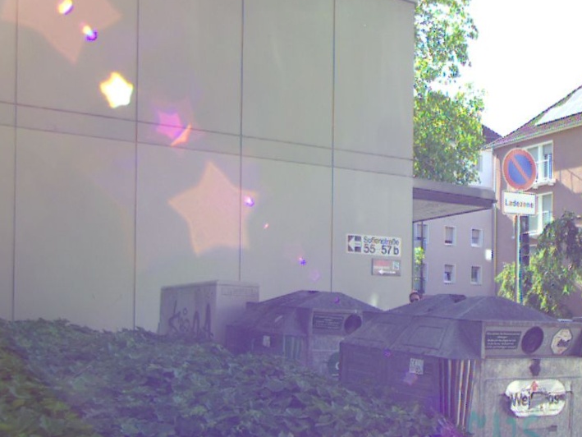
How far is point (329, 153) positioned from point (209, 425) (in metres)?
10.2

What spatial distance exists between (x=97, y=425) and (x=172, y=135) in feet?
30.4

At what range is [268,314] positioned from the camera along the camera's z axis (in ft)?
25.8

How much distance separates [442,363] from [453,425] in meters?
0.46

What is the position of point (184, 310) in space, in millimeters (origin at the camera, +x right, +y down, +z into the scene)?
(-1239, 1057, 9588)

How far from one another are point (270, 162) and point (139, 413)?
370 inches

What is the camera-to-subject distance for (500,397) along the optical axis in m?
5.28

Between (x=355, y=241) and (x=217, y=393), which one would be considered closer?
(x=217, y=393)

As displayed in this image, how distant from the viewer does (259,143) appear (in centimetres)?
1330

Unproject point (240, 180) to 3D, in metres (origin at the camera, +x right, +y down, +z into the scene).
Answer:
(-0.78, -0.55, 13.06)

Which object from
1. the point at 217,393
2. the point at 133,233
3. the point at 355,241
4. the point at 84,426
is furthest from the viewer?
the point at 355,241

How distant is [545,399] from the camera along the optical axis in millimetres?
5446

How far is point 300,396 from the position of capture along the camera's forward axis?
14.7 ft

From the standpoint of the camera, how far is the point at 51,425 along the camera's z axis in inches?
143

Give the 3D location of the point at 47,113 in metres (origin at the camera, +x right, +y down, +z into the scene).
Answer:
(-3.36, -1.36, 11.87)

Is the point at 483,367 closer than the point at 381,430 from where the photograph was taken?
No

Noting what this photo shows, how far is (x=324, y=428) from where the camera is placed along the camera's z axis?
4.11 metres

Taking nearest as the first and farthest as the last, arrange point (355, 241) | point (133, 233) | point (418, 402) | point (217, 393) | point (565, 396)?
1. point (217, 393)
2. point (418, 402)
3. point (565, 396)
4. point (133, 233)
5. point (355, 241)

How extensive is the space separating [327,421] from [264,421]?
0.37 m

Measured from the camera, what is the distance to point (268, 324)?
7.60m

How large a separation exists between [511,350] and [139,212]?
7.93 meters

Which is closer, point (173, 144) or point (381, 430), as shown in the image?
point (381, 430)

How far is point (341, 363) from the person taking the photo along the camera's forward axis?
618cm
